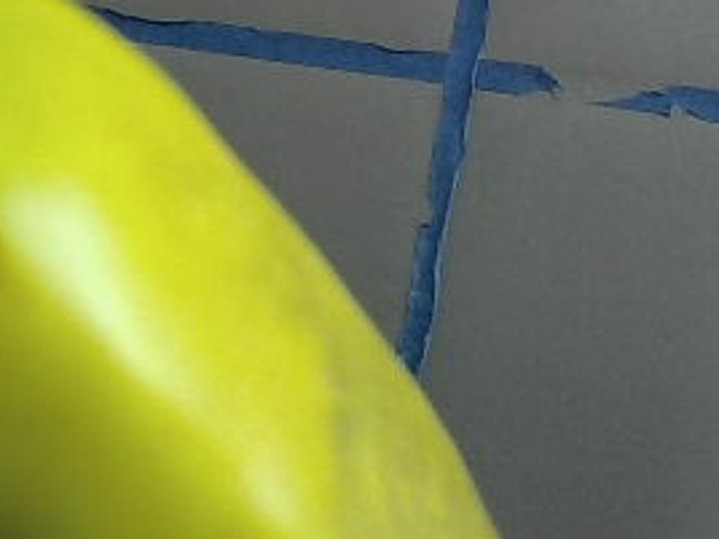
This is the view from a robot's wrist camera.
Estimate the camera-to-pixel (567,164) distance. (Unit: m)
0.359 m
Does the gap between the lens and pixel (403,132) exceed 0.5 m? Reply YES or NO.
NO
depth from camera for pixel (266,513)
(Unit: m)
0.092 m
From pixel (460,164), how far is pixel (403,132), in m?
0.019 m
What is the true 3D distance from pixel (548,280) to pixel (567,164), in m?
0.034 m
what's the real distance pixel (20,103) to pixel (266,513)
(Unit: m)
0.035 m
